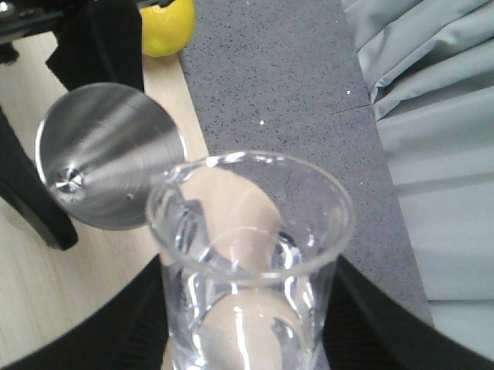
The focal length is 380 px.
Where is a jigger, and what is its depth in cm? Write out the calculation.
Pixel: (106, 140)
Endpoints: (67, 211), (144, 94)
Size in pixels = √((144 - 67)² + (211 - 94)²) = 140 px
Physical size ≈ 4.5 cm
Distance = focal length · physical size / size in pixels = 380 · 4.5 / 140 = 12.2 cm
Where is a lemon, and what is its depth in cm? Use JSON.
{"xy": [168, 25], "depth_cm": 28.9}
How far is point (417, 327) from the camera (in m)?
0.07
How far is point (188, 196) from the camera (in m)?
0.10
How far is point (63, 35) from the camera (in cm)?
14.4
